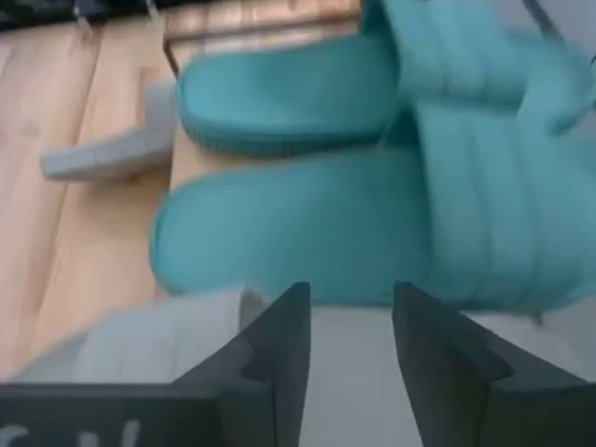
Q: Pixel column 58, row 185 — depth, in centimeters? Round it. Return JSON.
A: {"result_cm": 47}
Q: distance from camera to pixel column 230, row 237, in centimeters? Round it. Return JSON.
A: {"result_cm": 21}
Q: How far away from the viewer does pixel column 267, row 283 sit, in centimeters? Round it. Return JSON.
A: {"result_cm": 20}
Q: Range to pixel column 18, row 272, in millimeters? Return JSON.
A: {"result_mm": 418}
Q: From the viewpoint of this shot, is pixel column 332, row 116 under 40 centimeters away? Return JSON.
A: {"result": true}
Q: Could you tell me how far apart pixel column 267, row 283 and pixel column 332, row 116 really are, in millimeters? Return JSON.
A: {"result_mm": 112}
